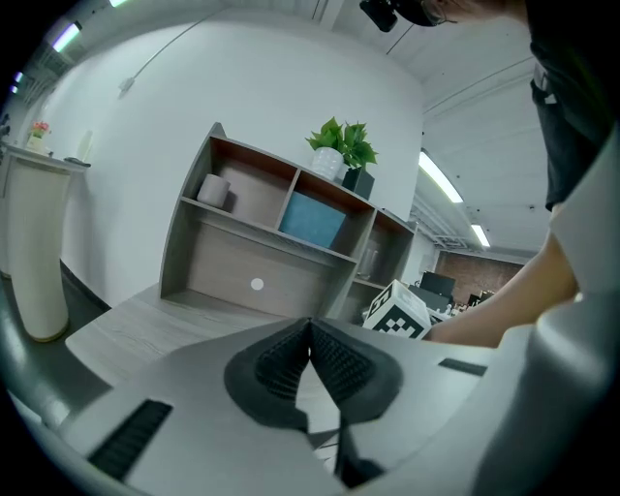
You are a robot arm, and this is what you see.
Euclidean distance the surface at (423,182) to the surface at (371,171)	2.536 meters
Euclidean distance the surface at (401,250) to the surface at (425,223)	4.211 meters
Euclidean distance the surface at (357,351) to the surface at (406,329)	0.131 meters
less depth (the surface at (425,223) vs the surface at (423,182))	the surface at (423,182)
